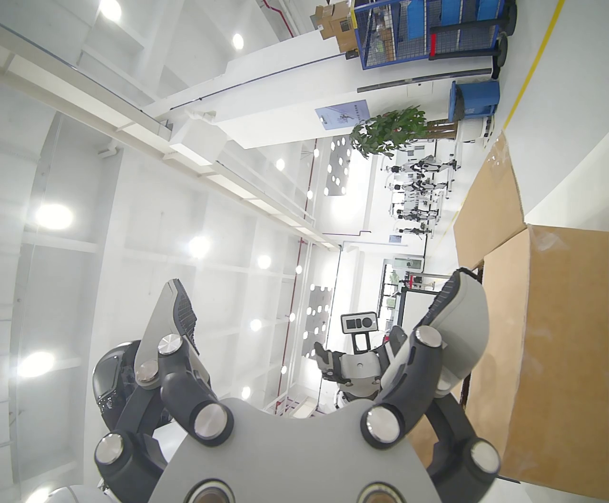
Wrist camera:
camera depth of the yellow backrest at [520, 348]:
Yellow backrest not visible
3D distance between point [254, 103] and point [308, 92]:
112 centimeters
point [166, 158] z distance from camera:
505 centimeters
